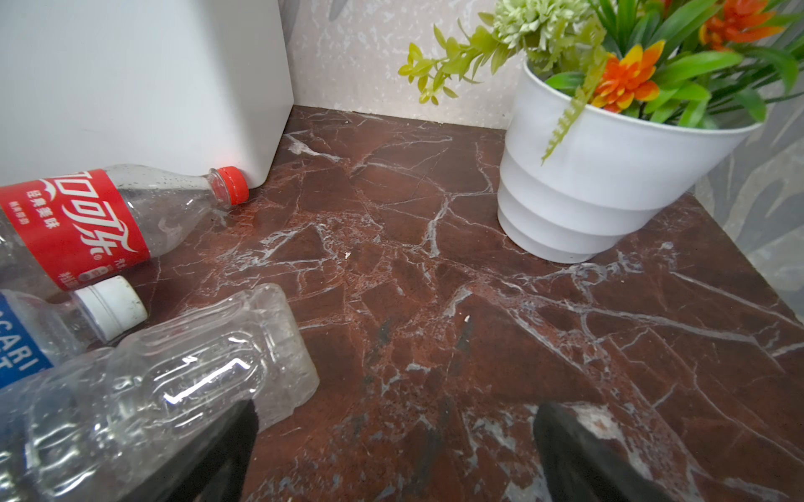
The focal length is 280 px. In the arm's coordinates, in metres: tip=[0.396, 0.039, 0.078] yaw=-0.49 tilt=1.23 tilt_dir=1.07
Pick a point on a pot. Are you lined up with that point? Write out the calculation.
Pot: at (624, 164)
Going straight down, the gripper lands at: (384, 458)
Offset right in the image ≈ 0.126 m
Offset up in the image ≈ 0.106 m
Image right, in the arm's axes = (cos(yaw), sin(yaw)) = (cos(-0.49), sin(-0.49)) = (0.882, -0.471)
Image up, in the arm's axes = (-sin(yaw), cos(yaw)) = (0.471, 0.882)
Move = offset right · image right + offset up · image up = 0.126 · (0.882, -0.471) + 0.106 · (0.471, 0.882) = (0.161, 0.034) m
Target = tip + move = (0.396, 0.039) + (0.161, 0.034) = (0.557, 0.073) m
Length of the move = √(0.161² + 0.034²) = 0.165 m
Lined up (within 0.02 m)? 0.165 ≥ 0.02, so no
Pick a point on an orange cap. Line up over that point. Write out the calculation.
Orange cap: at (230, 173)
Going straight down, the gripper lands at: (384, 458)
Offset right in the image ≈ -0.128 m
Offset up in the image ≈ 0.178 m
Image right, in the arm's axes = (cos(yaw), sin(yaw)) = (cos(-0.49), sin(-0.49)) = (0.882, -0.471)
Image up, in the arm's axes = (-sin(yaw), cos(yaw)) = (0.471, 0.882)
Move = offset right · image right + offset up · image up = -0.128 · (0.882, -0.471) + 0.178 · (0.471, 0.882) = (-0.029, 0.217) m
Target = tip + move = (0.396, 0.039) + (-0.029, 0.217) = (0.367, 0.256) m
Length of the move = √((-0.029)² + 0.217²) = 0.219 m
Lined up to begin with (within 0.02 m)? 0.219 ≥ 0.02, so no
